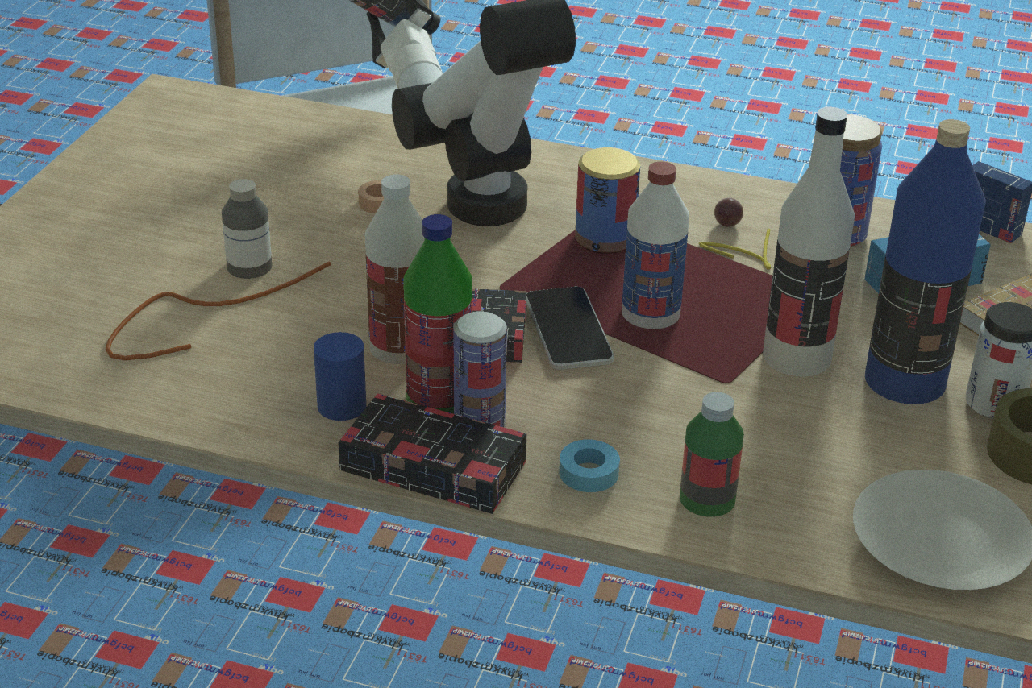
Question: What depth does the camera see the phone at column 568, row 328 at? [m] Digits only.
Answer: 1.85

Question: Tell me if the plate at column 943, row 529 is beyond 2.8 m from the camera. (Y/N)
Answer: N.

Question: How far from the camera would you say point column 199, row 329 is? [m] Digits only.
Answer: 1.85

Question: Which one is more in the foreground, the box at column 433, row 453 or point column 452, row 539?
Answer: box at column 433, row 453

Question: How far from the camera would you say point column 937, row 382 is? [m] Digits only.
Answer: 1.75

